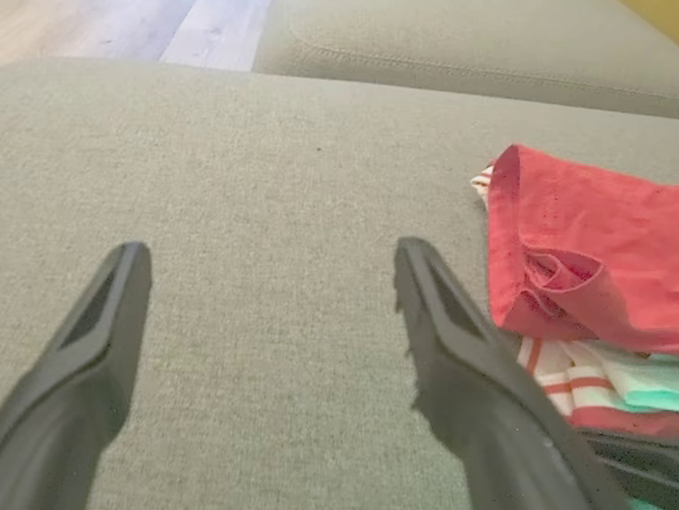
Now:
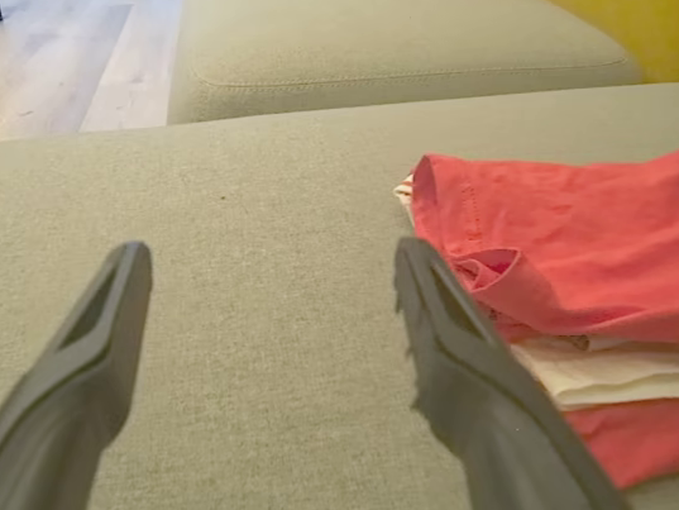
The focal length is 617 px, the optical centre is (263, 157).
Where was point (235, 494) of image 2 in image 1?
[311, 413]
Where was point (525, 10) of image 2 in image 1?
[630, 33]
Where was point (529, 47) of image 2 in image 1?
[629, 70]
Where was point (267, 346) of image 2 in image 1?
[352, 290]
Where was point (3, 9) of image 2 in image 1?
out of view
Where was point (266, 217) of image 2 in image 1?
[359, 174]
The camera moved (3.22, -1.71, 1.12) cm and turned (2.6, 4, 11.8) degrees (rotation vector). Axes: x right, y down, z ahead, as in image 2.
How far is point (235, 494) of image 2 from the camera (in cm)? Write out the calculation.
In image 1: (311, 413)
Lens distortion: small
Corrected for the turn = (311, 413) rotated by (-2.6, -4, -11.8) degrees = (324, 433)
Parallax in x = 324 - 235 = 89 px
Pixels from centre = 324 - 263 = 61 px
Depth = (focal length * move right - pixels from centre * move ahead) / parallax = (617 * 3.22 - 61 * 1.12) / 89 = (1986.74 - 68.32) / 89 = 1918.42 / 89 = 21.6 cm
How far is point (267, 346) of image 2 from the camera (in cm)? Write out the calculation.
In image 1: (352, 290)
Lens distortion: small
Corrected for the turn = (352, 290) rotated by (-2.6, -4, -11.8) degrees = (338, 301)
Parallax in x = 338 - 267 = 71 px
Pixels from centre = 338 - 263 = 75 px
Depth = (focal length * move right - pixels from centre * move ahead) / parallax = (617 * 3.22 - 75 * 1.12) / 71 = (1986.74 - 84) / 71 = 1902.74 / 71 = 26.8 cm
